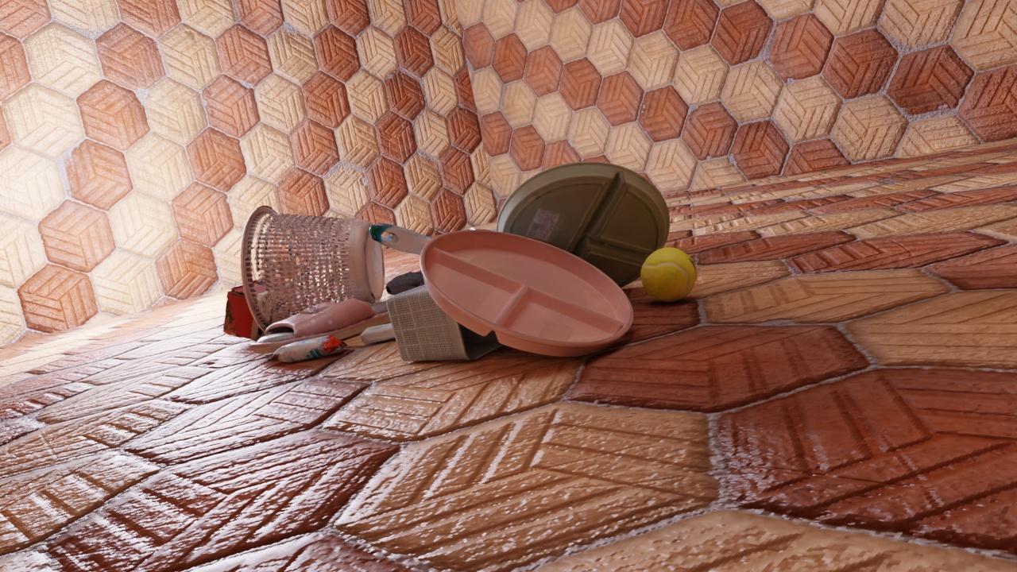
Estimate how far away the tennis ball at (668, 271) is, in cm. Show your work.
Endpoints: (640, 274), (697, 274)
Physical size ≈ 6.8 cm
Size in the image = 697 − 640 = 57 px
Focal length ≈ 730 px
Depth = focal length × physical size / size in the image = 730 × 6.8 / 57 = 87.1 cm
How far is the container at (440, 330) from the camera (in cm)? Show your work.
Endpoints: (394, 335), (495, 335)
Physical size ≈ 11.5 cm
Size in the image = 495 − 394 = 101 px
Depth = focal length × physical size / size in the image = 730 × 11.5 / 101 = 83.1 cm
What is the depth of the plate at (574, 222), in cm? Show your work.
Endpoints: (522, 183), (663, 246)
Physical size ≈ 20.3 cm
Size in the image = √((663 − 522)² + (246 − 183)²) = 154 px
Depth = focal length × physical size / size in the image = 730 × 20.3 / 154 = 96.2 cm
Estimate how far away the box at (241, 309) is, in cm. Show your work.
Endpoints: (255, 281), (255, 340)
Physical size ≈ 10.7 cm
Size in the image = 340 − 281 = 59 px
Depth = focal length × physical size / size in the image = 730 × 10.7 / 59 = 132.4 cm
